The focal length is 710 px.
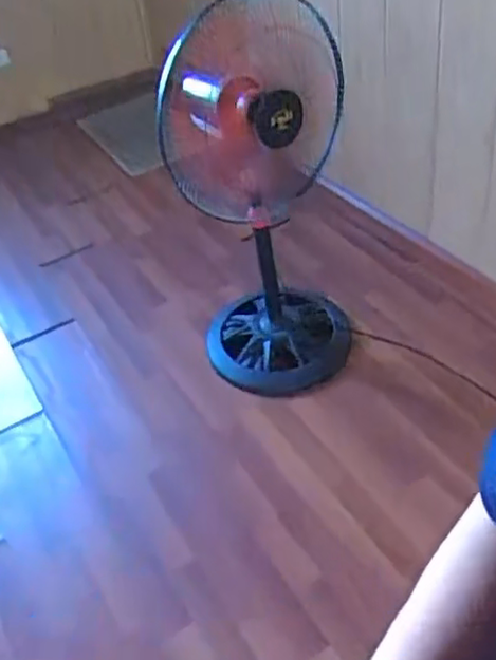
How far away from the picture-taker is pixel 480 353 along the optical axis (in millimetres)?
1761

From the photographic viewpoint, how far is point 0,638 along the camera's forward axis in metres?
1.357

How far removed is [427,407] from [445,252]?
0.489m

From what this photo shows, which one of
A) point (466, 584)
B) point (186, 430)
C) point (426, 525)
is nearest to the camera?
point (466, 584)

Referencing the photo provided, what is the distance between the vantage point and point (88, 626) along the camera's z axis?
136.6cm

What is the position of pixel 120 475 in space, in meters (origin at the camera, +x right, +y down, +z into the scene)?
(-0.290, 0.330, 1.637)

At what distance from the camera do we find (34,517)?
62.22 inches

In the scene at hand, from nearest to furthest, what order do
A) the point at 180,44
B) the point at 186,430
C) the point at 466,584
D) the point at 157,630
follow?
the point at 466,584 < the point at 180,44 < the point at 157,630 < the point at 186,430

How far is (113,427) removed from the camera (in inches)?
67.99

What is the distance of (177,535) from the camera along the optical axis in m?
1.524

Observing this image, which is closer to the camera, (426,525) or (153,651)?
(153,651)

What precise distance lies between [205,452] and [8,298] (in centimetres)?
89.1

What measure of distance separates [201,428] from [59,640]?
0.561 meters

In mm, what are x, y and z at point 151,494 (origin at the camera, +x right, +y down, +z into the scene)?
(-213, 365, 1601)

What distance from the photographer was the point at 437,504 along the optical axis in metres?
1.574

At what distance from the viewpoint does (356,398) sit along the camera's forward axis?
176.0 centimetres

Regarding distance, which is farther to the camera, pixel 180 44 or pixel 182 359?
pixel 182 359

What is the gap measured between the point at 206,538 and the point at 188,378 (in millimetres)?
431

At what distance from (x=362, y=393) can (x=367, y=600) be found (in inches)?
20.38

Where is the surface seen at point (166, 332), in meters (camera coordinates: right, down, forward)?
(-0.214, 0.005, 1.884)

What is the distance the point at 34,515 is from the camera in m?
1.585

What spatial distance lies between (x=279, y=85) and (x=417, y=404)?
2.678 ft
